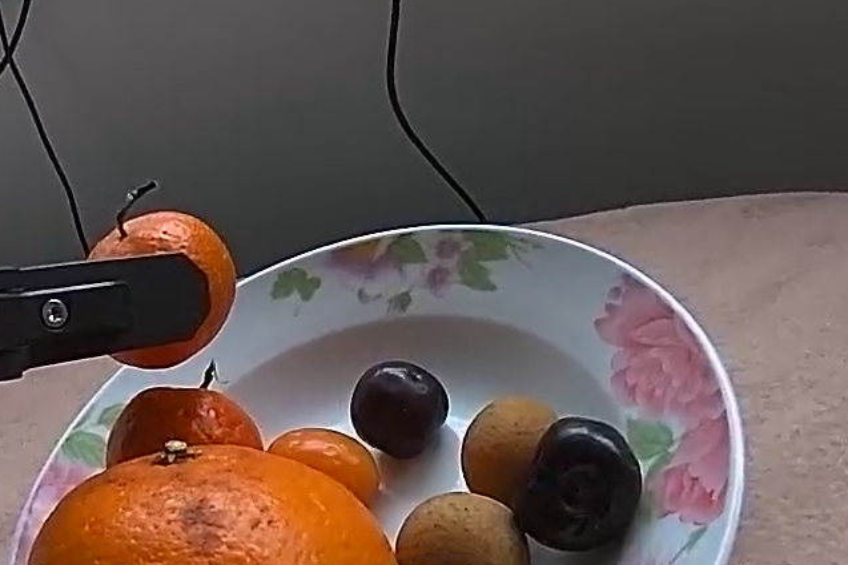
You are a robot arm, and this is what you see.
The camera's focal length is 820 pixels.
Can you confirm whether the small dark plum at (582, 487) is narrower than 0.9 cm?
(A) Yes (B) No
-> (B)
camera frame: the location of the small dark plum at (582, 487) relative to the plate at (494, 306), as left/right, up/down, forward/back distances?
(A) 1 cm right / 4 cm up / 6 cm back (B) 1 cm right / 4 cm down / 6 cm back
-> (B)
